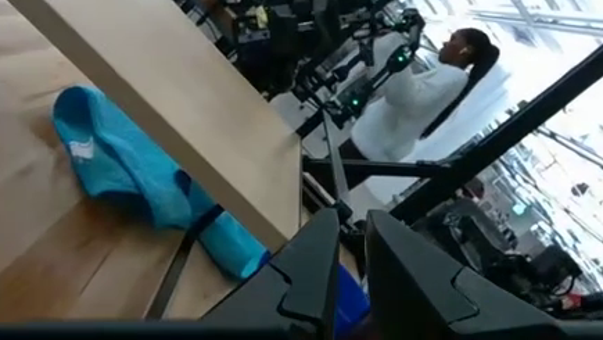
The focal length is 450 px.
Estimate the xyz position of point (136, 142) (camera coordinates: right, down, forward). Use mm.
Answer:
(-151, -26, 415)

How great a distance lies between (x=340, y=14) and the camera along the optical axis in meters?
0.60

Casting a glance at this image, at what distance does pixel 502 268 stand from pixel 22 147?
0.79 meters

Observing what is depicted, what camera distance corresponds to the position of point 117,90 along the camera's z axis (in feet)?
0.65

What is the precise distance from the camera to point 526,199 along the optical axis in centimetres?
397.3

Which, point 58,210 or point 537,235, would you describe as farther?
point 537,235

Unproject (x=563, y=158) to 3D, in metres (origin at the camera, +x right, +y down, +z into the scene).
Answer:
(2.305, -0.096, 3.838)

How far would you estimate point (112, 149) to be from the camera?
38.3 centimetres

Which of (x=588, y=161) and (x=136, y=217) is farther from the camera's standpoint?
(x=588, y=161)

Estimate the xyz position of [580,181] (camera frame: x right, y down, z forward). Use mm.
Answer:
(2429, 98, 3802)

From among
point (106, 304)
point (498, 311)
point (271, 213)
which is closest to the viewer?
point (498, 311)

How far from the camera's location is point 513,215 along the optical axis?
4.00m

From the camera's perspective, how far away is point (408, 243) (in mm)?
84

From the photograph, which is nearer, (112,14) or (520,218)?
(112,14)

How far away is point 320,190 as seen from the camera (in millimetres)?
858

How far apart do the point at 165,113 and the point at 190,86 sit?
5.7 cm

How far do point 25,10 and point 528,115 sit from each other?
732mm

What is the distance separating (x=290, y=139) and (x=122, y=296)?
6.68 inches

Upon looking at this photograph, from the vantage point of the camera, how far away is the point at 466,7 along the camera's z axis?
4.10m

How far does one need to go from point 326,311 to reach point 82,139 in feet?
1.22

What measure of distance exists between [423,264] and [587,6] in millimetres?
4374

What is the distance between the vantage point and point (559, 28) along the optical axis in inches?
145.00

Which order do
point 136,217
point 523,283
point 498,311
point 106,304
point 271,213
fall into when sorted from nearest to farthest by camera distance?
point 498,311 → point 271,213 → point 106,304 → point 136,217 → point 523,283
